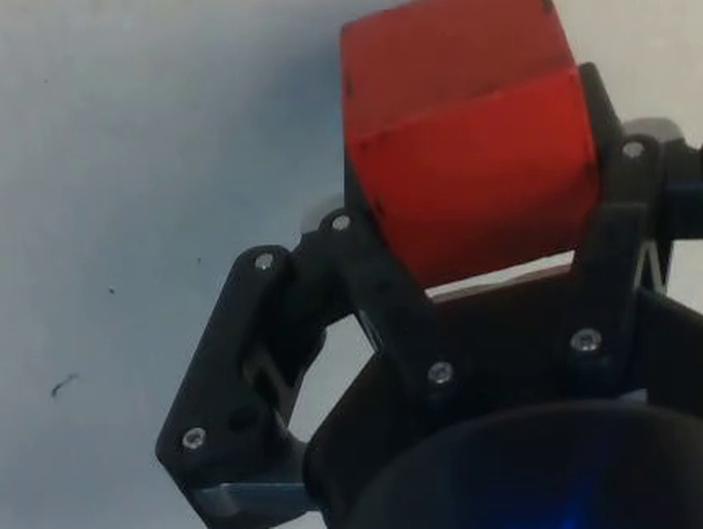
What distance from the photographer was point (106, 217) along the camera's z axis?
332 millimetres

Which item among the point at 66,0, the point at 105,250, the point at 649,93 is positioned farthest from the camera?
the point at 105,250

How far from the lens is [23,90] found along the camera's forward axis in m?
0.300

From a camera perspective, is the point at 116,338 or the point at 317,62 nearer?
the point at 317,62

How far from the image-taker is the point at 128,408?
39.0 cm

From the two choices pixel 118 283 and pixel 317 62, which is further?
pixel 118 283

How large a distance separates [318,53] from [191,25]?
38mm

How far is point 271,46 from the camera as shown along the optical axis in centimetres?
29.5

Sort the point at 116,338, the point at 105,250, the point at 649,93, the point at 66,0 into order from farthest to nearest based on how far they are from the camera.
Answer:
1. the point at 116,338
2. the point at 105,250
3. the point at 649,93
4. the point at 66,0

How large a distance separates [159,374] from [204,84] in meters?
0.127

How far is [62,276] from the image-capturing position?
0.346 meters

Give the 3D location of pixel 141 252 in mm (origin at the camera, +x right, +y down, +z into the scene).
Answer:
(-72, -4, 341)

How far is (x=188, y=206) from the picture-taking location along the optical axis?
0.330m

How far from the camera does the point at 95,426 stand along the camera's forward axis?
15.59 inches

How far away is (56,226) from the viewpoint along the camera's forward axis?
332 mm

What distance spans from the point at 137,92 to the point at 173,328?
98 mm

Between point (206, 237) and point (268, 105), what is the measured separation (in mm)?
56

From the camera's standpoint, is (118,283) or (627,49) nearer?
(627,49)

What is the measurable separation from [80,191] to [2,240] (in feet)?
0.113

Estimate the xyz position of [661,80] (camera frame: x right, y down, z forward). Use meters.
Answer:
(0.097, -0.057, 0.311)

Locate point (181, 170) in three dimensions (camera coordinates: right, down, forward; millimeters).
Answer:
(-55, -30, 321)

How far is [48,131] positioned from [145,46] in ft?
0.143

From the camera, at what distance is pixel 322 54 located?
29.8 centimetres
